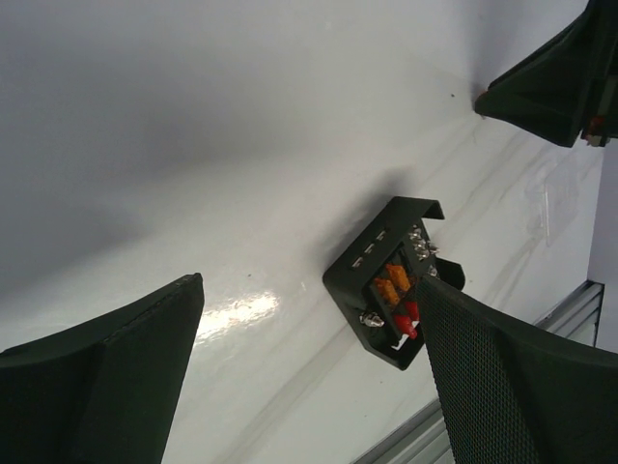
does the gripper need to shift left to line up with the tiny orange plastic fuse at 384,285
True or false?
False.

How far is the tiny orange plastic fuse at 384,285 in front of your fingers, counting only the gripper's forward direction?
40 mm.

